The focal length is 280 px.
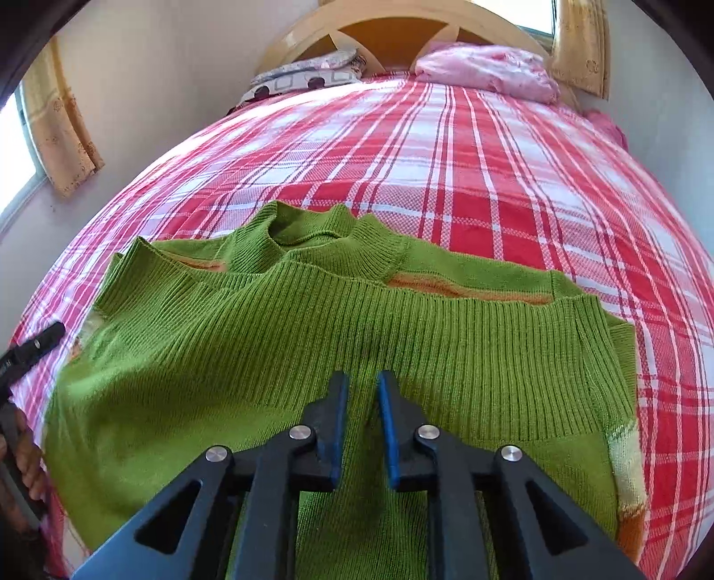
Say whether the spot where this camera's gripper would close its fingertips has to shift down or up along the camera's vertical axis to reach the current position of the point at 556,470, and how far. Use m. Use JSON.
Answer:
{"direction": "down", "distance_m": 0.031}

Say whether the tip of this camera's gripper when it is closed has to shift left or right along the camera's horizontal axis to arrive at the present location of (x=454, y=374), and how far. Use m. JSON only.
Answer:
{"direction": "right", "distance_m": 0.039}

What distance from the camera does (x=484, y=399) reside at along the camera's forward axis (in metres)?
0.102

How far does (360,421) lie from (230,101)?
7.031ft

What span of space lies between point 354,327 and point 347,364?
1.7cm

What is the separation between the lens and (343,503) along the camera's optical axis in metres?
0.084

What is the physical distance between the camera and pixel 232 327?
0.116 meters

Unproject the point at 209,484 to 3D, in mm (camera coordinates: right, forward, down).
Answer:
(-36, 47, 42)

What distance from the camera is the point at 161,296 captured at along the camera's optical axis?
0.145 meters

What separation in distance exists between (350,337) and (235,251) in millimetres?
100

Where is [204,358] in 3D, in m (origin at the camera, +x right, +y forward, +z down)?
(-0.072, 0.111, 0.024)

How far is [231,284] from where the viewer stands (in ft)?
0.481

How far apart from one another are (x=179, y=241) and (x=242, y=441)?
167 mm

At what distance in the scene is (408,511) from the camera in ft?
0.265

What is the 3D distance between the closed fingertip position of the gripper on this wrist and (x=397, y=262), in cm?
6.6

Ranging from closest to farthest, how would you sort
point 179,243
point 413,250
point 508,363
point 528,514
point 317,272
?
point 528,514 < point 508,363 < point 317,272 < point 413,250 < point 179,243

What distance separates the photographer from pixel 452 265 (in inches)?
5.76

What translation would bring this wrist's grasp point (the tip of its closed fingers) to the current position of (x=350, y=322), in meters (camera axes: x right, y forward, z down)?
(-0.005, -0.006, -0.030)

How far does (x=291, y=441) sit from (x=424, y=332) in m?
0.076

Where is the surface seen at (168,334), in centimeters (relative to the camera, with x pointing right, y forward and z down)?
(-10.8, 12.8, 1.5)

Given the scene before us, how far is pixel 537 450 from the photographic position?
84mm

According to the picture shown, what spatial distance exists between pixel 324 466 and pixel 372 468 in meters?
0.040

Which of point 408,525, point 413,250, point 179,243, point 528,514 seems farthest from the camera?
point 179,243

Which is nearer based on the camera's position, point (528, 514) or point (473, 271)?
point (528, 514)

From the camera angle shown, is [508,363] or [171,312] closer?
[508,363]

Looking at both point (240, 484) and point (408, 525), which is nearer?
point (240, 484)

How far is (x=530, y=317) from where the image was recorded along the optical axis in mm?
118
